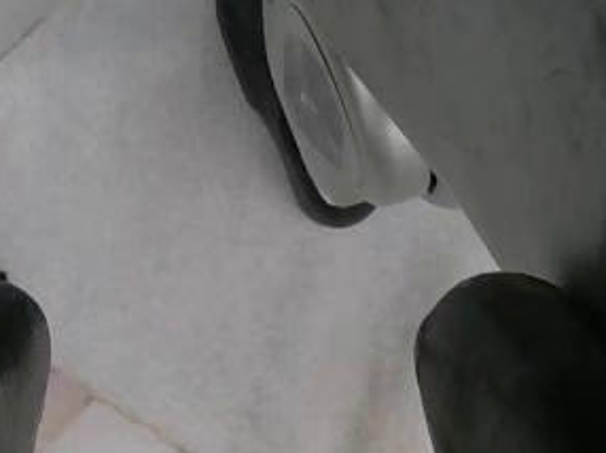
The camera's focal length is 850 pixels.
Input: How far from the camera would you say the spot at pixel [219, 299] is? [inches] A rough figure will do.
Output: Around 23 inches
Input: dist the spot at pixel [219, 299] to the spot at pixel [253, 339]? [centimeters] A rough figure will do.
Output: Around 4 centimeters
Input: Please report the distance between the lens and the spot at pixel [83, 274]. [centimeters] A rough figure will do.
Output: Around 57 centimeters
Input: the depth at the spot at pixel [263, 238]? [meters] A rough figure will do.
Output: Around 0.59 meters
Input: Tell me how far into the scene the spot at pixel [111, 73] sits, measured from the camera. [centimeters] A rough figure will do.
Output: Around 55 centimeters
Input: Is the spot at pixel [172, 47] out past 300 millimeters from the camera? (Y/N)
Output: Y
